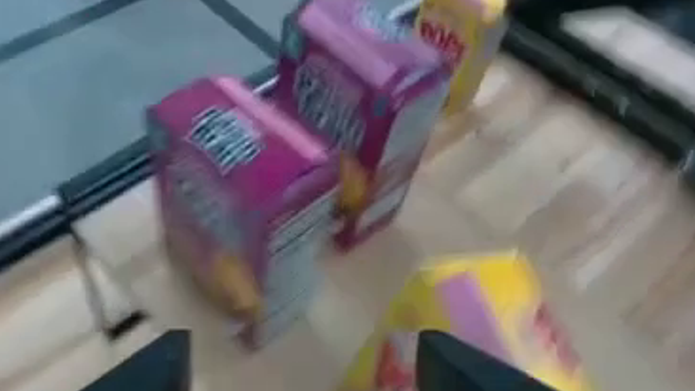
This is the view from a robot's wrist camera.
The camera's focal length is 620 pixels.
Compute the norm of the vector from the spot at [492, 126] to the spot at [97, 147].
A: 1330 millimeters B: 807 millimeters C: 490 millimeters
A
What depth would a depth sensor at the camera report for the spot at [97, 147]?
A: 3032 millimeters B: 1692 millimeters
B
From the spot at [80, 19], how far is the spot at [644, 371]?
A: 2115 millimeters B: 1493 millimeters C: 744 millimeters D: 1054 millimeters
A
Where along the depth axis is the spot at [454, 297], counting from the camera?
A: 203 millimeters B: 114 millimeters C: 64 millimeters
A
